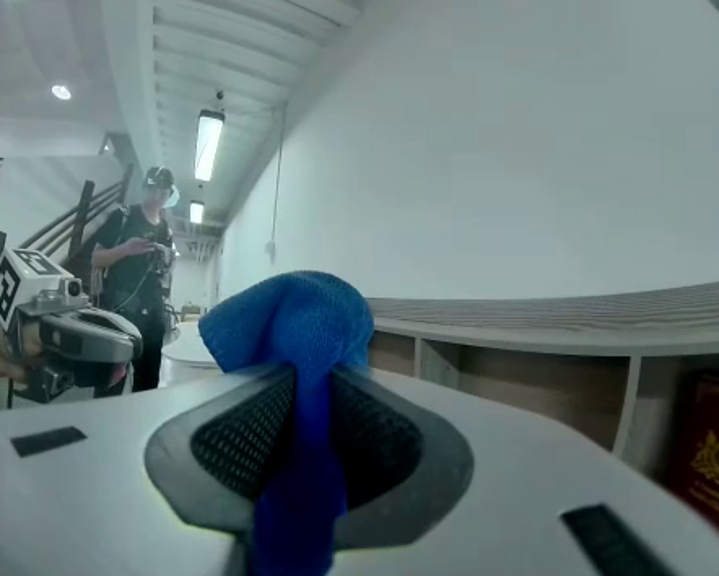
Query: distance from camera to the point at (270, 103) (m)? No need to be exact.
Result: 1.65 meters.
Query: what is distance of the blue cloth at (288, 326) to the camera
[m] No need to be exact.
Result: 0.11 meters.
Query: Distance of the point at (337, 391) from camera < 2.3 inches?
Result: No.
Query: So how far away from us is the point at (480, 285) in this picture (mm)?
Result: 492 millimeters.
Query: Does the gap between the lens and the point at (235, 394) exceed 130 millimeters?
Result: No.
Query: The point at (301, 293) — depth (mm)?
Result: 115 millimeters.
